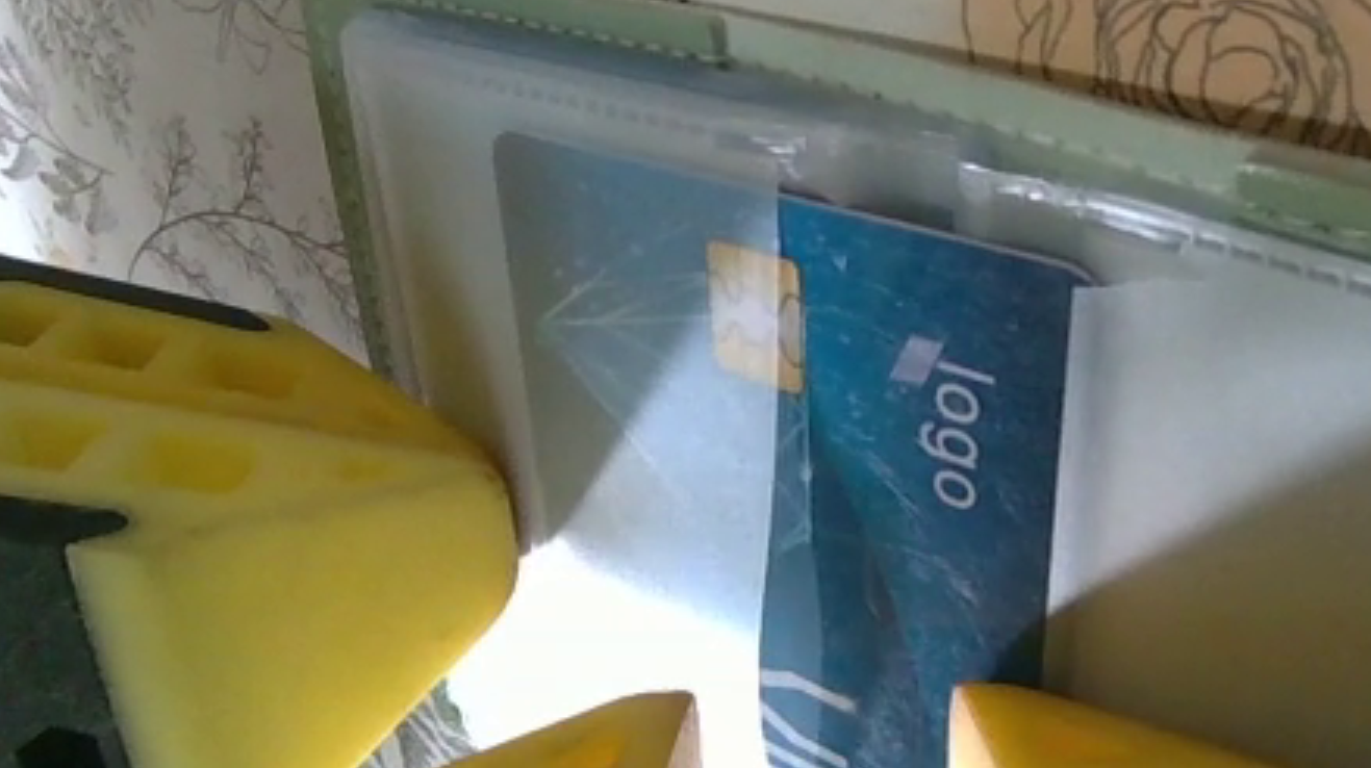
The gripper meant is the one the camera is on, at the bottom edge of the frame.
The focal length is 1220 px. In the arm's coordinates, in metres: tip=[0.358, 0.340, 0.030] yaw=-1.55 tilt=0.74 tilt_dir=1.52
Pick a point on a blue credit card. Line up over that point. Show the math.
Blue credit card: pixel (932, 469)
Going straight down, the gripper lands at: (899, 687)
Offset right in the image ≈ 0.003 m
Offset up in the image ≈ 0.022 m
Image right, in the arm's axes = (cos(yaw), sin(yaw)) = (cos(-1.55), sin(-1.55)) = (0.021, -1.000)
Image up, in the arm's axes = (-sin(yaw), cos(yaw)) = (1.000, 0.021)
Move = offset right × image right + offset up × image up = 0.003 × (0.021, -1.000) + 0.022 × (1.000, 0.021) = (0.022, -0.003) m
New position = tip + move = (0.358, 0.340) + (0.022, -0.003) = (0.380, 0.337) m
Distance to move = √(0.022² + (-0.003)²) = 0.022 m
Lined up before moving (within 0.02 m)? 0.022 ≥ 0.02, so no
